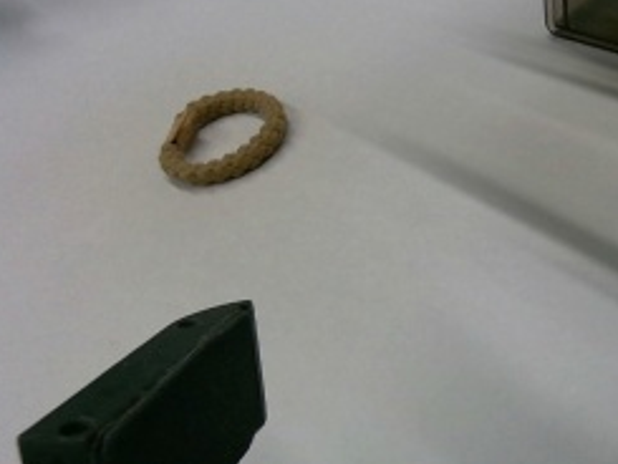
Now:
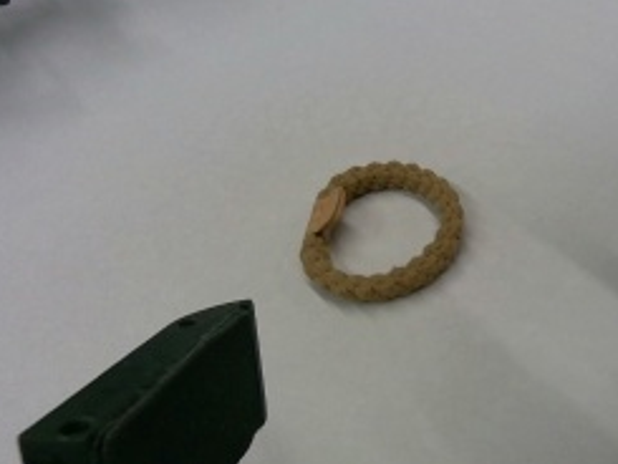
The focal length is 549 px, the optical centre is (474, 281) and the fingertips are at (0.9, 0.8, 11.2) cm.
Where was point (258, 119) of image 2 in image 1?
[138, 78]
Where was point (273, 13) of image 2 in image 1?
[159, 4]
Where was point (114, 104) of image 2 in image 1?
[20, 83]
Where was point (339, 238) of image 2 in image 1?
[193, 147]
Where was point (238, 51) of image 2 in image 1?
[127, 34]
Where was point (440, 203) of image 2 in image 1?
[268, 112]
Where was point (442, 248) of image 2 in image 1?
[264, 137]
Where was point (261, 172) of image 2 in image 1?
[136, 113]
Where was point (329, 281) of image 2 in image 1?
[177, 169]
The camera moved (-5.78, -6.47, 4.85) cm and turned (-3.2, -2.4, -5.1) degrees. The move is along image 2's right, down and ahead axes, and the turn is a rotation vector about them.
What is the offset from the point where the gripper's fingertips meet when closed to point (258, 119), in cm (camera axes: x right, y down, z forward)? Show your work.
Match in image 1: (138, 78)
Lens distortion: small
Corrected for the turn = (138, 78) rotated by (3.2, 2.4, 5.1) degrees = (182, 19)
Disparity in y = 19 - 119 = -100 px
Pixels from centre = 19 - 281 = -262 px
Depth = (focal length * move down - pixels from centre * move ahead) / disparity = (549 * (-6.47) - (-262) * 4.85) / (-100) = (-3552.03 - (-1270.7)) / (-100) = -2281.33 / (-100) = 22.8 cm
Right of the camera = (x - centre x) * depth / focal length = (258 - 474) * 22.8 / 549 = -9.0 cm
Down from the camera = (y - centre y) * depth / focal length = (119 - 281) * 22.8 / 549 = -6.7 cm
Offset = (right, down, depth) - fingertips = (-9.0, -6.7, 22.8) - (0.9, 0.8, 11.2) = (-9.9, -7.5, 11.6) cm
Would closing now pinch that exact spot? no
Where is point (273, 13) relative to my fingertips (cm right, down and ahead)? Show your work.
Match in image 1: (159, 4)
Lens distortion: small
Corrected for the turn = (159, 4) rotated by (3.2, 2.4, 5.1) degrees = (207, -55)
Disparity in y = -55 - 13 = -68 px
Pixels from centre = -55 - 281 = -336 px
Depth = (focal length * move down - pixels from centre * move ahead) / disparity = (549 * (-6.47) - (-336) * 4.85) / (-68) = (-3552.03 - (-1629.6)) / (-68) = -1922.43 / (-68) = 28.3 cm
Right of the camera: about -10.4 cm
Down from the camera: about -13.9 cm
Offset = (right, down, depth) - fingertips = (-10.4, -13.9, 28.3) - (0.9, 0.8, 11.2) = (-11.3, -14.7, 17.1) cm
Would closing now pinch that exact spot? no
